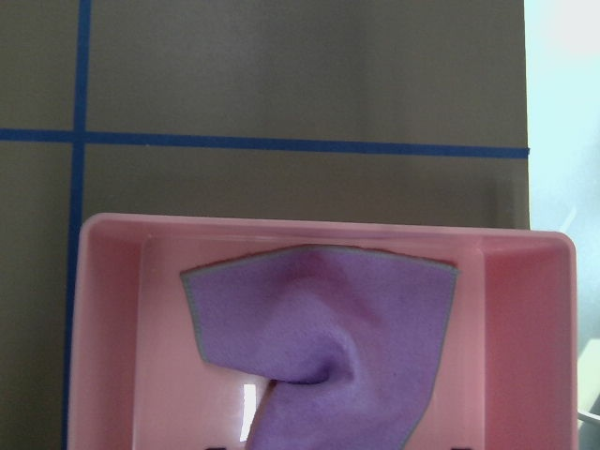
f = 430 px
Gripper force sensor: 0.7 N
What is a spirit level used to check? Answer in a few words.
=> Whether a surface is level
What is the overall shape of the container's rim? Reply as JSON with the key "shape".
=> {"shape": "rectangular with rounded corners"}
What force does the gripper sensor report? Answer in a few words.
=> 0.7 N
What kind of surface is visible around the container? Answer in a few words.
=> Greyish-brown surface with blue lines
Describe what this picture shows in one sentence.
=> A crumpled purple cloth lies inside a pink plastic bin on a greyish-brown surface marked with blue lines.
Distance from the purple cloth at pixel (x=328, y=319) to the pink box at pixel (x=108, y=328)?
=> 15.7 centimetres.
